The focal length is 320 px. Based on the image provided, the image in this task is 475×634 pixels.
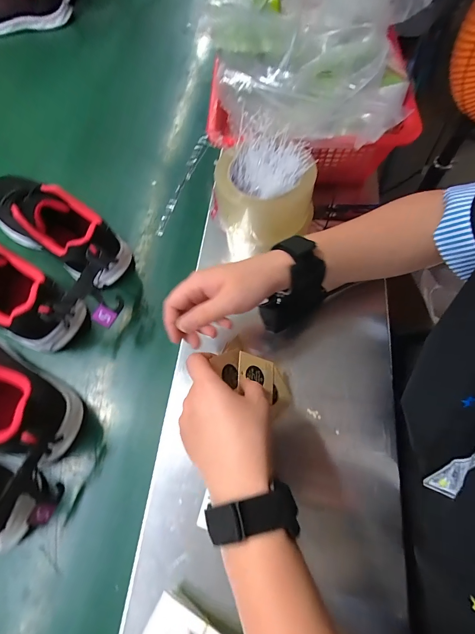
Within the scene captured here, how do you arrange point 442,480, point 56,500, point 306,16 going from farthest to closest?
point 306,16 > point 56,500 > point 442,480

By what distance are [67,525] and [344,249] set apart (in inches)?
15.85

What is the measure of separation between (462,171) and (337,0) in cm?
52.3

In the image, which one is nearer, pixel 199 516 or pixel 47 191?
pixel 199 516

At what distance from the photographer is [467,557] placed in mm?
214

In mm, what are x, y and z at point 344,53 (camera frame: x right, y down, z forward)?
(120, -295, 361)

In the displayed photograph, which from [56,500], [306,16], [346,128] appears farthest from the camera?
[306,16]

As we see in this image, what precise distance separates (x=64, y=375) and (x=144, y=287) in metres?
0.151

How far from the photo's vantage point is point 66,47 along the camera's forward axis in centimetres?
74.8

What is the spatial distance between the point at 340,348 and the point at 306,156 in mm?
248

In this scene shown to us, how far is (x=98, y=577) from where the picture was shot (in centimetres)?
32.5

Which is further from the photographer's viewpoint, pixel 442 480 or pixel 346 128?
pixel 346 128

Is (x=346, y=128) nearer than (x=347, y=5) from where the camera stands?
Yes

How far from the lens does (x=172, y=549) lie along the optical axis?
0.994 feet

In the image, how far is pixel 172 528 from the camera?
30.8 centimetres

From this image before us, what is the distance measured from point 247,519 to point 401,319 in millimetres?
641

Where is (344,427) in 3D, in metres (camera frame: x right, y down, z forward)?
(0.142, 0.147, 0.436)

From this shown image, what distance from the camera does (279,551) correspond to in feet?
0.637

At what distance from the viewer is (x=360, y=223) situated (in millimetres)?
329

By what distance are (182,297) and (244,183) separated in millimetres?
140

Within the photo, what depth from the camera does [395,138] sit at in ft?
1.227

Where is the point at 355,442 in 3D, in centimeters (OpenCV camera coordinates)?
(15.4, 16.4, 42.9)

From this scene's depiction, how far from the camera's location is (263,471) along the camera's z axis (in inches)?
8.49
